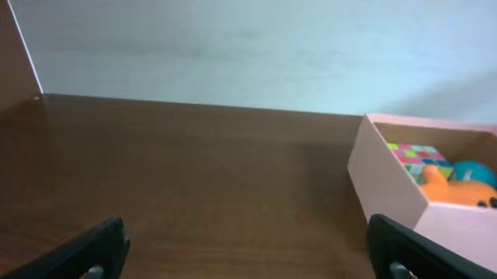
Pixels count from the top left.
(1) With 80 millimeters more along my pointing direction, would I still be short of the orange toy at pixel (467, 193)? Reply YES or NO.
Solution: YES
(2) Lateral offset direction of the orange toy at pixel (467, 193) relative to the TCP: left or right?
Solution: right
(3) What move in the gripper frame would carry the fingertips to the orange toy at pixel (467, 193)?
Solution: 251 millimeters to the right; 110 millimeters down; 161 millimeters forward
